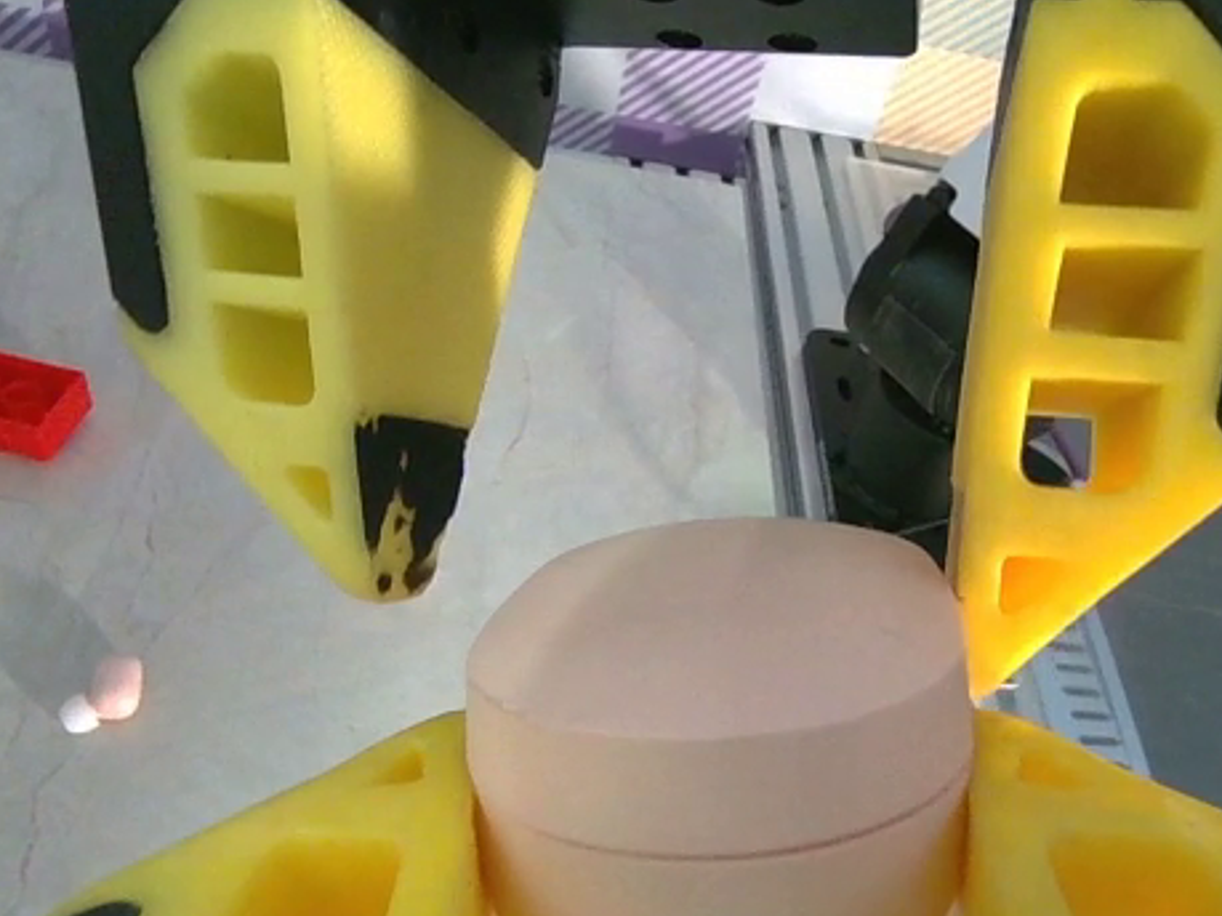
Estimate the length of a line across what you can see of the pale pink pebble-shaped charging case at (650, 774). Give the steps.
True size ≈ 3.4 cm
Edges: (472, 774), (967, 774)
Apparent size = 967 - 472 = 495 px
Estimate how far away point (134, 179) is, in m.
0.099
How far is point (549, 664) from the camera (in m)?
0.073
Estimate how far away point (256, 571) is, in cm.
38.4
